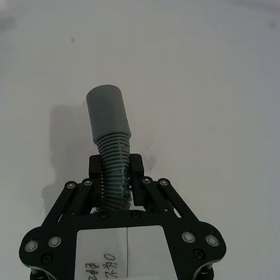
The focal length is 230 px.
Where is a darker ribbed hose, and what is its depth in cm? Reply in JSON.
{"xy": [115, 160], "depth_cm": 15.9}
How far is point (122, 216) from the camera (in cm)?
11.6
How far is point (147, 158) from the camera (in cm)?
17.3
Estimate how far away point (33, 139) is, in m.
0.18
